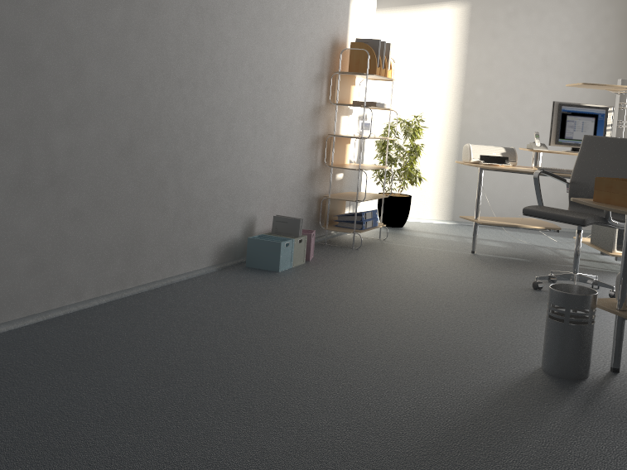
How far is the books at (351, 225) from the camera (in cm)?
608.2
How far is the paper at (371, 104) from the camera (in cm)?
612.9
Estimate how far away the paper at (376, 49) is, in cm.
598.1
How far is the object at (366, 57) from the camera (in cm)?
596.2
